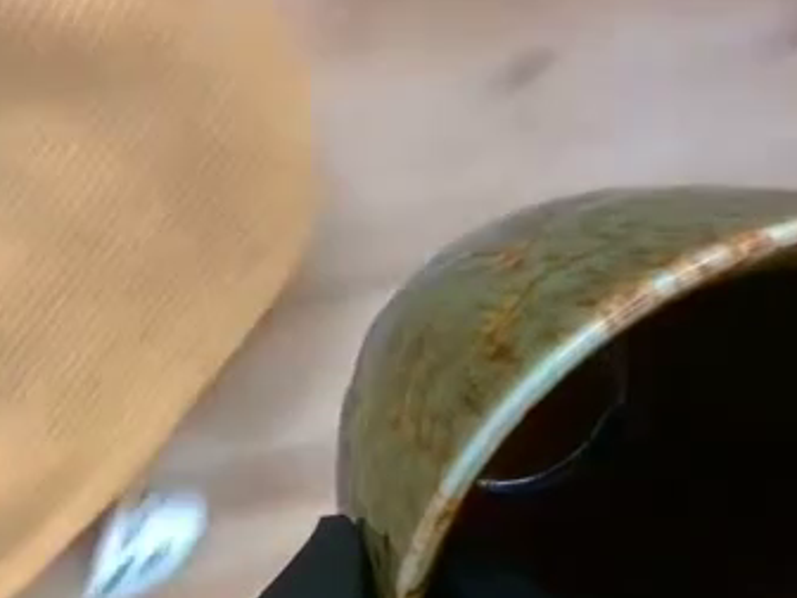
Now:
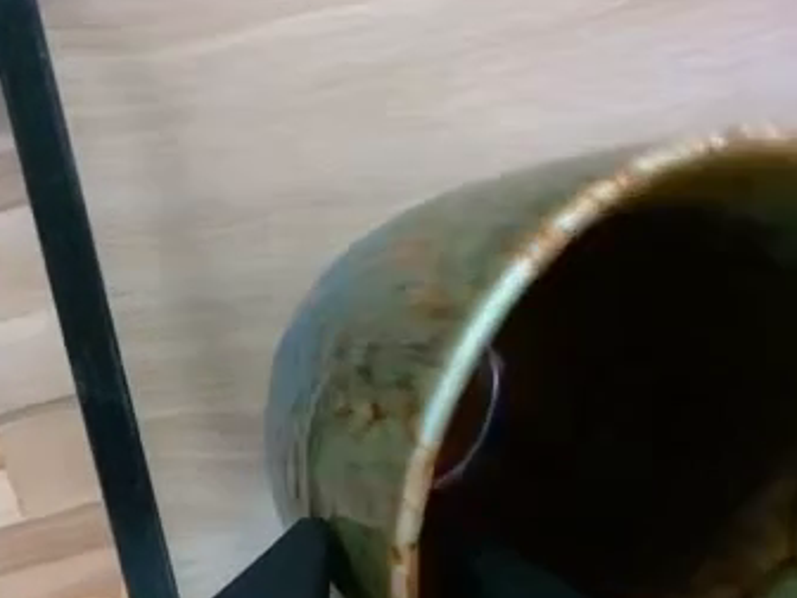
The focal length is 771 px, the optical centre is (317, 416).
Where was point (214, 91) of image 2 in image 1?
out of view
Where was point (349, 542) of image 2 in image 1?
on the gripper
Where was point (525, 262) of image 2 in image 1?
moved
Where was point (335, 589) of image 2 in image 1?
on the gripper
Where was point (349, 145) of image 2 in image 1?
out of view
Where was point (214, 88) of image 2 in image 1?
out of view
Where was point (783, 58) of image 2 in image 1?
out of view
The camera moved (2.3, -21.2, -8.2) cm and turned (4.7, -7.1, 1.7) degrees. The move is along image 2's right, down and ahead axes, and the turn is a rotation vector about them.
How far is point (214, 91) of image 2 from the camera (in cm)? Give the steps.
Same point in image 1: out of view, so can't triangulate
Depth by eye ≈ 22.0 cm
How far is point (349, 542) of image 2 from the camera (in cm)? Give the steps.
Same point in image 1: it moves with the camera, so can't triangulate
Depth by eye ≈ 9.5 cm
